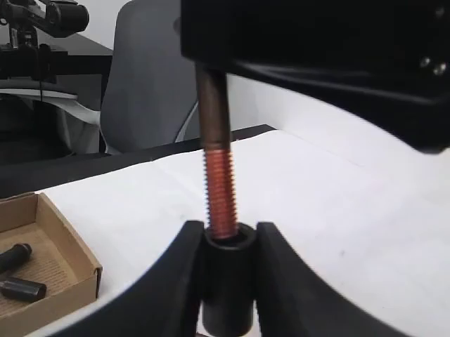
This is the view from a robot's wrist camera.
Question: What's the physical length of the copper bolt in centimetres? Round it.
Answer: 5 centimeters

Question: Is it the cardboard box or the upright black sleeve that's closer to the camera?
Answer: The upright black sleeve

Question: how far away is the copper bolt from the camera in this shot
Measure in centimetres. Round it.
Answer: 10 centimeters

